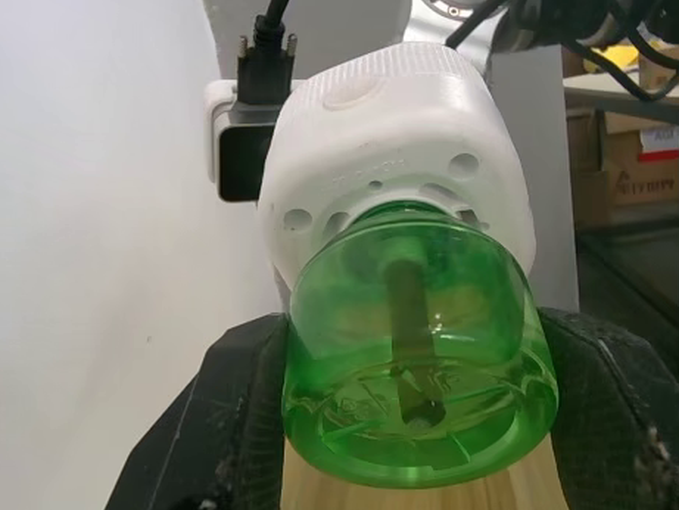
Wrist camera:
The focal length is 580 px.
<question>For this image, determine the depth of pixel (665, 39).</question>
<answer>Approximately 29.5 cm</answer>
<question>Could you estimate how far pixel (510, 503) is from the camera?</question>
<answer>Approximately 32.3 cm</answer>
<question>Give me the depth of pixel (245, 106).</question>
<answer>Approximately 20.7 cm</answer>
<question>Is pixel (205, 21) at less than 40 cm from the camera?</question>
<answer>No</answer>
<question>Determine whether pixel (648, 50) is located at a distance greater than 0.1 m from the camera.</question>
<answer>Yes</answer>
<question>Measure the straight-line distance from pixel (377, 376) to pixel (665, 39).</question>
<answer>Approximately 29.7 cm</answer>
